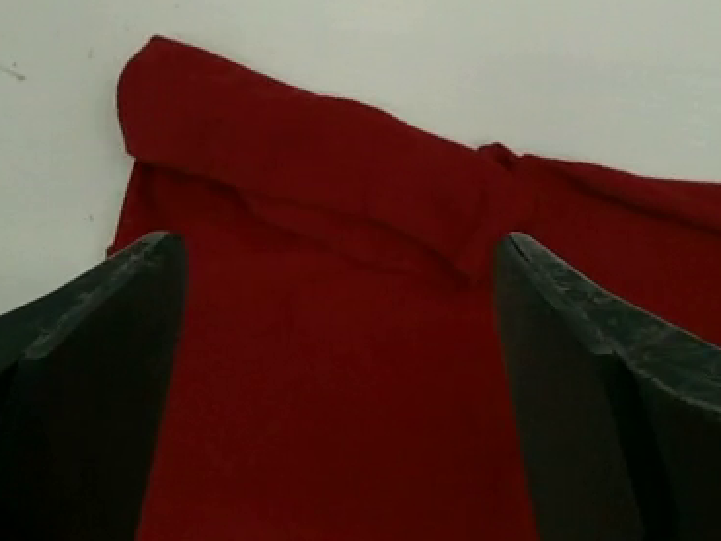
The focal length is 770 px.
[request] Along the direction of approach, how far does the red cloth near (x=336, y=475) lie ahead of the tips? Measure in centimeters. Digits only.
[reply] 1.7
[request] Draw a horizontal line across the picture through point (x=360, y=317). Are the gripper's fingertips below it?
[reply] no
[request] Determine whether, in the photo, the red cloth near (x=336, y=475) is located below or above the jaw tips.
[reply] below
